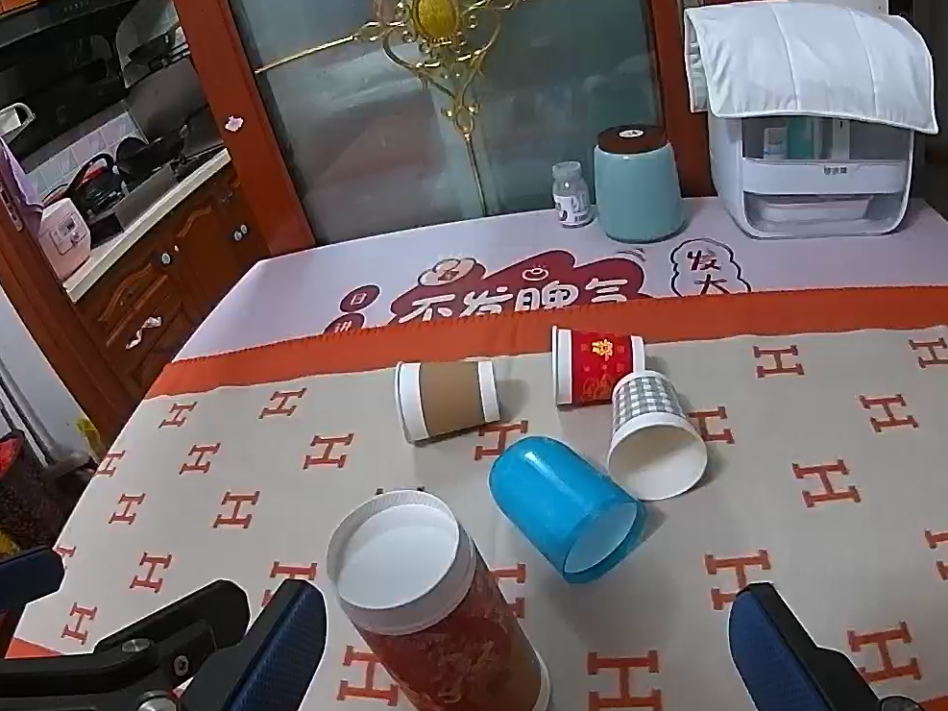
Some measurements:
Planning a pinch grasp on the blue cup near 568,509: how wide is it? Roughly is fine. approximately 71 millimetres
what length is the blue cup near 568,509
Roughly is fine. approximately 121 millimetres
Of the tall red patterned cup near 413,583 and the small bottle near 573,202, which has the smaller depth? the tall red patterned cup
